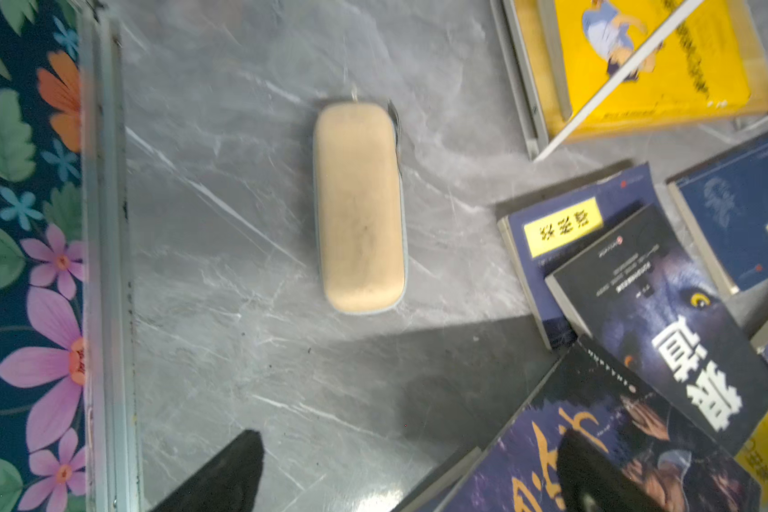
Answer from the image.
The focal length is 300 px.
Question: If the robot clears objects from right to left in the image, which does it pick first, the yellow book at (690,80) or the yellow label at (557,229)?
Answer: the yellow book

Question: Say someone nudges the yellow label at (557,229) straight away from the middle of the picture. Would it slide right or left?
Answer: right

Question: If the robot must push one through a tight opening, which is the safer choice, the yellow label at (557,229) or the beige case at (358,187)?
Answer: the yellow label

